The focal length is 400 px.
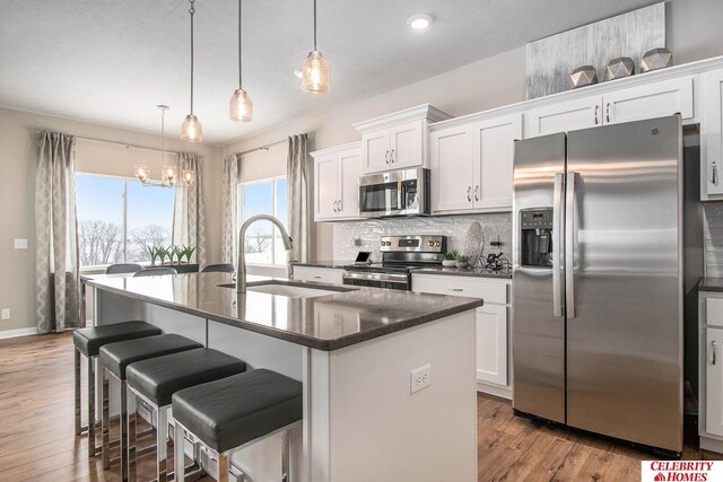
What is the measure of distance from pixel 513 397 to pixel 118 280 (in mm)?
2708

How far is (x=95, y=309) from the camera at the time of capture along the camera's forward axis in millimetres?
2699

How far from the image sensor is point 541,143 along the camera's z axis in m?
2.53

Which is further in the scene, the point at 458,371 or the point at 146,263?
the point at 146,263

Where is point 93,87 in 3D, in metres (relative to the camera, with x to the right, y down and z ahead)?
(-2.88, -1.65, 4.29)

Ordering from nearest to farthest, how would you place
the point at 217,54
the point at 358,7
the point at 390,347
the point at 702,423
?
the point at 390,347
the point at 702,423
the point at 358,7
the point at 217,54

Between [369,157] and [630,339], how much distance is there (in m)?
2.72

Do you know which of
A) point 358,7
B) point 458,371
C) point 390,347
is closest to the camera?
point 390,347

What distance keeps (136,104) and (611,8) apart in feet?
16.1

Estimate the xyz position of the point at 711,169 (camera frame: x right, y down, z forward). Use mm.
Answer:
(1998, -407, 2285)

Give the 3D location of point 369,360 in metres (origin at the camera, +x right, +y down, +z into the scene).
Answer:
(0.03, 0.37, 1.23)

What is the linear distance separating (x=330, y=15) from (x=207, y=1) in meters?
0.85

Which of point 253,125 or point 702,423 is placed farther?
point 253,125

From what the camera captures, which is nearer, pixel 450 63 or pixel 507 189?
pixel 507 189

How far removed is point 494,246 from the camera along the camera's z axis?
3527 mm

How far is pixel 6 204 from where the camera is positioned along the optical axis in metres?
4.91

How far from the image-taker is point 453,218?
12.5 feet

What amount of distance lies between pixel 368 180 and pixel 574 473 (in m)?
2.89

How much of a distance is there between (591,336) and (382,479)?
164cm

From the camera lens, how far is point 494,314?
2.92 m

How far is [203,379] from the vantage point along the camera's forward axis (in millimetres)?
1638

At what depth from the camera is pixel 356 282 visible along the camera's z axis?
151 inches

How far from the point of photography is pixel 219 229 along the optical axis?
22.5 feet
